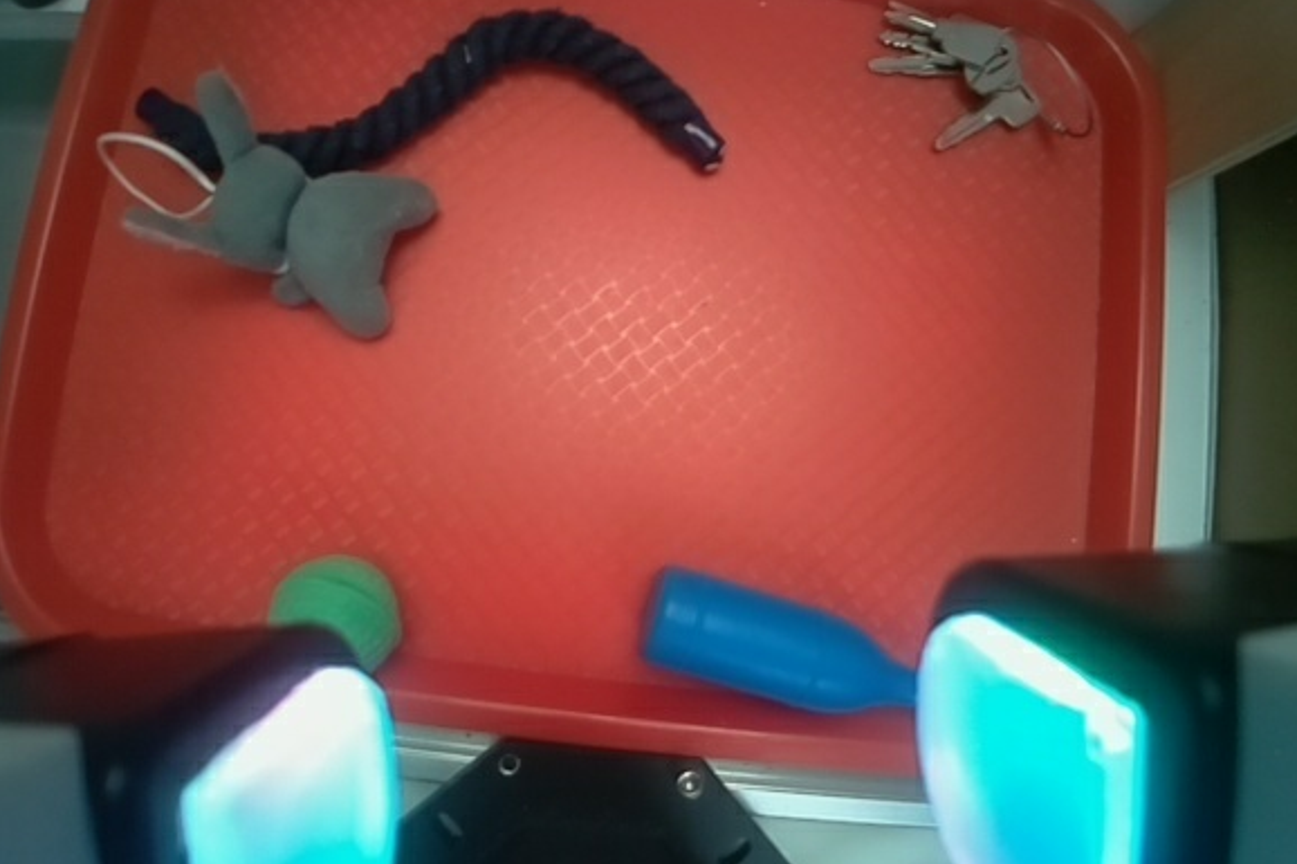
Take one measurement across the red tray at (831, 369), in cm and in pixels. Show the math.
True size ≈ 40.8 cm
Edge pixels: (27, 234), (1157, 404)
Size in the image = sqrt((1157 - 27)^2 + (404 - 234)^2) = 1143 px
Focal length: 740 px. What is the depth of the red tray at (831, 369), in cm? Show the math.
Depth = focal length * true size / size in the image = 740 * 40.8 / 1143 = 26.4 cm
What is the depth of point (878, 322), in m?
0.274
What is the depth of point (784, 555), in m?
0.262
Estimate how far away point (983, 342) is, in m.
0.277
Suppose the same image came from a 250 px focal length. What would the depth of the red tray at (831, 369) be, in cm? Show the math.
Depth = focal length * true size / size in the image = 250 * 40.8 / 1143 = 8.9 cm
